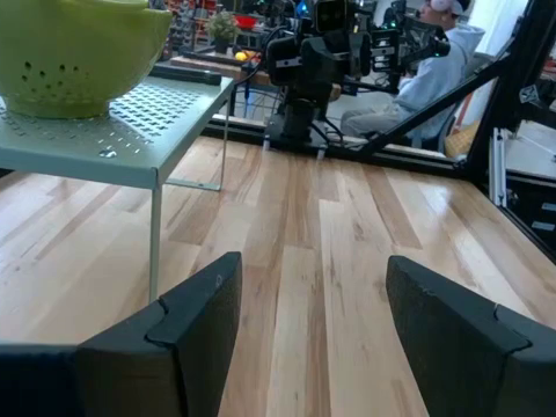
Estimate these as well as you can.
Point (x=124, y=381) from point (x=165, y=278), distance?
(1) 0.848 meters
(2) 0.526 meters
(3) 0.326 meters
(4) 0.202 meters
(3)
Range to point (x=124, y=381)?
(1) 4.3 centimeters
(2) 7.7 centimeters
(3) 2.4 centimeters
(1)
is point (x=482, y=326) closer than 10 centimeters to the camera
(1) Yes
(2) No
(1)
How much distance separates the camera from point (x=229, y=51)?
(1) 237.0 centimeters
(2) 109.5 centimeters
(1)
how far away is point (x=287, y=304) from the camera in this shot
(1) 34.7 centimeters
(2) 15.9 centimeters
(1)
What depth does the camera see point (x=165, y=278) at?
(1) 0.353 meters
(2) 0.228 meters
(1)
